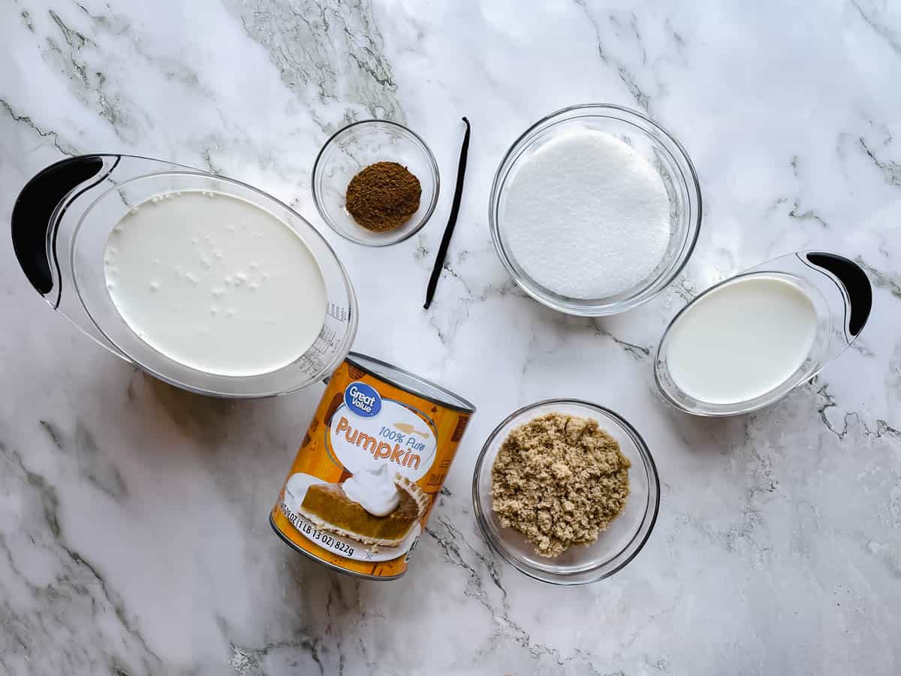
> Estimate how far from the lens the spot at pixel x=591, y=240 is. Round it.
64 cm
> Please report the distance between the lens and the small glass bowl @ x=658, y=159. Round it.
67 cm
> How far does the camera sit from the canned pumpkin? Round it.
57 cm
